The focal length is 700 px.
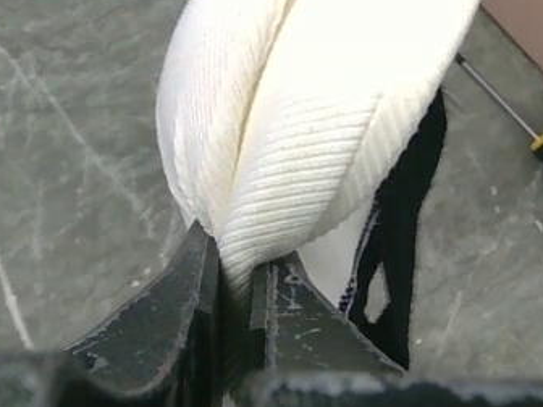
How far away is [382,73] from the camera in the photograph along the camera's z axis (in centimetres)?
10.5

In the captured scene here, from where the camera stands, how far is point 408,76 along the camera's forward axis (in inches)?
4.14

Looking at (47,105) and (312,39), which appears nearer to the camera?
(312,39)

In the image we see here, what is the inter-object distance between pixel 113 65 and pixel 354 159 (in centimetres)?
42.4

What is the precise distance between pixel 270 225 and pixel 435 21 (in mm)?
41

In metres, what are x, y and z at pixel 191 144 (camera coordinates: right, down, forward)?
(-0.014, -0.010, 0.119)

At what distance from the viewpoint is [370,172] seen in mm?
109

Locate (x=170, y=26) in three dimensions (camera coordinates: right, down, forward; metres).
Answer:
(-0.077, -0.135, 0.523)

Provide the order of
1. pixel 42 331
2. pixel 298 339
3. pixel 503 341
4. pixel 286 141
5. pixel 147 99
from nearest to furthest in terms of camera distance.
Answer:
pixel 298 339
pixel 286 141
pixel 42 331
pixel 503 341
pixel 147 99

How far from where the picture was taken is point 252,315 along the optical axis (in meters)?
0.097

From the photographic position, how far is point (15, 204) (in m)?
0.444

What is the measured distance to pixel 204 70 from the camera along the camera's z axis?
0.117 m

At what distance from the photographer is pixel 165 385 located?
67mm

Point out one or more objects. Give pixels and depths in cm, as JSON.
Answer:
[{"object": "bra", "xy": [353, 49], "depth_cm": 10.6}]

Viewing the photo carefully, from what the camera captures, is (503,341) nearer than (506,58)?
Yes

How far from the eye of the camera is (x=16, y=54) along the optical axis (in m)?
0.493

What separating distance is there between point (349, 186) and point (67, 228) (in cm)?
36.2

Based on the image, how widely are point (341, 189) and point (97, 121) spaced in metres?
0.395
